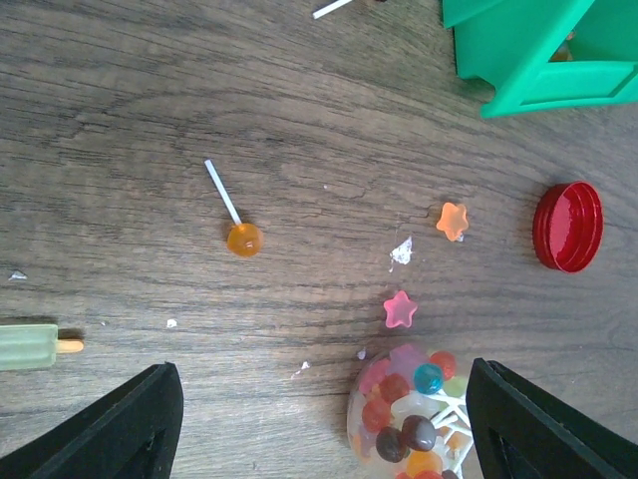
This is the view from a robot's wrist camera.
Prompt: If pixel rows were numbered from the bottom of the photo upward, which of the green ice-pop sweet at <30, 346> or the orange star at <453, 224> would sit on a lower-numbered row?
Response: the green ice-pop sweet

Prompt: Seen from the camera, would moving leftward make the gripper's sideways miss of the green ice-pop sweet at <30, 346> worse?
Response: no

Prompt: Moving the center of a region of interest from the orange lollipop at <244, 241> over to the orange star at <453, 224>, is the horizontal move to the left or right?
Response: right

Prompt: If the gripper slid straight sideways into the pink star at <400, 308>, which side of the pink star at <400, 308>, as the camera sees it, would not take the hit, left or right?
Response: right

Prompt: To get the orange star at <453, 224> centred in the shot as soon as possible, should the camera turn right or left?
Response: right

